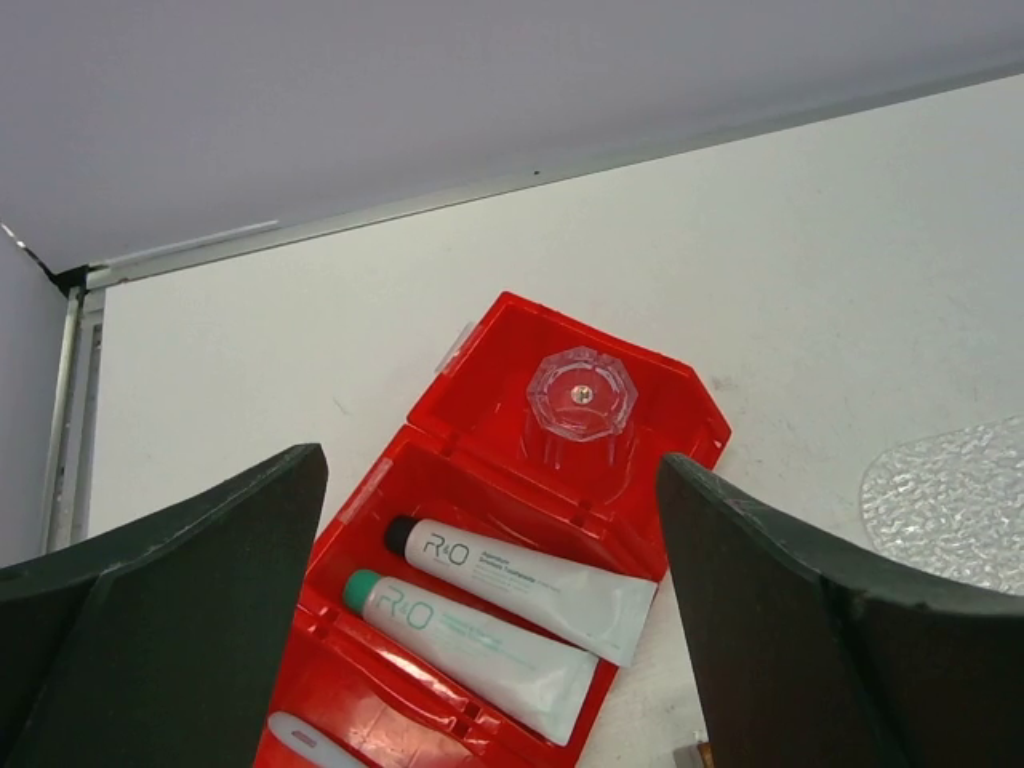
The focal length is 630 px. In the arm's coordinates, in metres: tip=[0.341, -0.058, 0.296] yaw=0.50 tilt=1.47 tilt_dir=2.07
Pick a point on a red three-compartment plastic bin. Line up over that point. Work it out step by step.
Red three-compartment plastic bin: pixel (471, 464)
Where the gripper would land: (522, 655)
Gap right in the image ≈ -0.029 m
Gap up in the image ≈ 0.100 m
Image right, in the arm's axes = (cos(yaw), sin(yaw)) = (cos(0.50), sin(0.50)) = (0.878, 0.479)
Image up, in the arm's axes = (-sin(yaw), cos(yaw)) = (-0.479, 0.878)
Move = gap right × image right + gap up × image up = -0.029 × (0.878, 0.479) + 0.100 × (-0.479, 0.878) = (-0.073, 0.074) m
Goal = tip + move = (0.341, -0.058) + (-0.073, 0.074) = (0.268, 0.016) m
Distance to move = √((-0.073)² + 0.074²) = 0.104 m
Lined up already (within 0.02 m)? 0.104 ≥ 0.02, so no
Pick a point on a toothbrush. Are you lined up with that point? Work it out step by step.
Toothbrush: pixel (293, 732)
Where the gripper would land: (522, 655)
Gap right in the image ≈ -0.132 m
Gap up in the image ≈ -0.036 m
Image right, in the arm's axes = (cos(yaw), sin(yaw)) = (cos(0.50), sin(0.50)) = (0.878, 0.479)
Image up, in the arm's axes = (-sin(yaw), cos(yaw)) = (-0.479, 0.878)
Move = gap right × image right + gap up × image up = -0.132 × (0.878, 0.479) + (-0.036) × (-0.479, 0.878) = (-0.099, -0.095) m
Goal = tip + move = (0.341, -0.058) + (-0.099, -0.095) = (0.242, -0.153) m
Distance to move = √((-0.099)² + (-0.095)²) = 0.137 m
Lined up (within 0.02 m)? 0.137 ≥ 0.02, so no
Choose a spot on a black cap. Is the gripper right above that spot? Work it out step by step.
Black cap: pixel (404, 524)
Where the gripper would land: (522, 655)
Gap right in the image ≈ -0.075 m
Gap up in the image ≈ 0.081 m
Image right, in the arm's axes = (cos(yaw), sin(yaw)) = (cos(0.50), sin(0.50)) = (0.878, 0.479)
Image up, in the arm's axes = (-sin(yaw), cos(yaw)) = (-0.479, 0.878)
Move = gap right × image right + gap up × image up = -0.075 × (0.878, 0.479) + 0.081 × (-0.479, 0.878) = (-0.105, 0.035) m
Goal = tip + move = (0.341, -0.058) + (-0.105, 0.035) = (0.236, -0.023) m
Distance to move = √((-0.105)² + 0.035²) = 0.111 m
Lined up (within 0.02 m)? 0.111 ≥ 0.02, so no
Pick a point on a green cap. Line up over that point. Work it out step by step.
Green cap: pixel (360, 583)
Where the gripper would land: (522, 655)
Gap right in the image ≈ -0.099 m
Gap up in the image ≈ 0.044 m
Image right, in the arm's axes = (cos(yaw), sin(yaw)) = (cos(0.50), sin(0.50)) = (0.878, 0.479)
Image up, in the arm's axes = (-sin(yaw), cos(yaw)) = (-0.479, 0.878)
Move = gap right × image right + gap up × image up = -0.099 × (0.878, 0.479) + 0.044 × (-0.479, 0.878) = (-0.108, -0.009) m
Goal = tip + move = (0.341, -0.058) + (-0.108, -0.009) = (0.233, -0.067) m
Distance to move = √((-0.108)² + (-0.009)²) = 0.108 m
Lined up already (within 0.02 m)? 0.108 ≥ 0.02, so no
